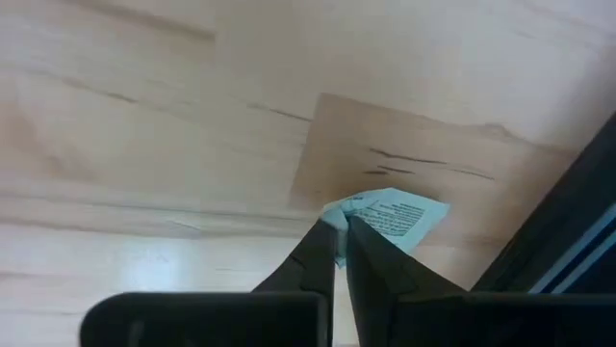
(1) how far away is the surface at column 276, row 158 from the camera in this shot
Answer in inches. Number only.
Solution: 4.0
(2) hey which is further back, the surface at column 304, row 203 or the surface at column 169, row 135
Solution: surface at column 304, row 203
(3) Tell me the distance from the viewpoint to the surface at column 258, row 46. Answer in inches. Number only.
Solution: 3.3
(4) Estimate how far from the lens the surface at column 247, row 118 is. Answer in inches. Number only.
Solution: 3.7
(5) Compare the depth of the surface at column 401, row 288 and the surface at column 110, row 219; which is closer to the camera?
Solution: surface at column 401, row 288
